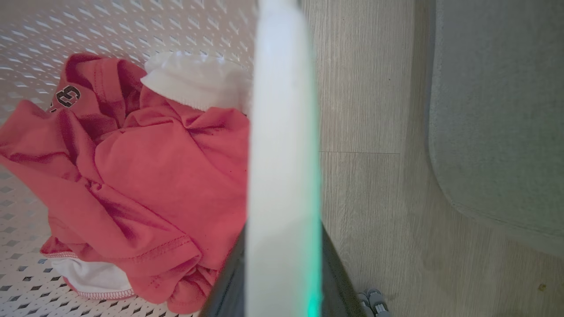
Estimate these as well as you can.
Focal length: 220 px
Depth of the point at column 374, row 180 from the viewer, in meters? Just the number.
0.372

The point at column 418, row 225 — depth, in meters? Just the number.
0.376

What's the distance to the point at column 519, row 28 from the camera position, in meters? Just the number.
0.133

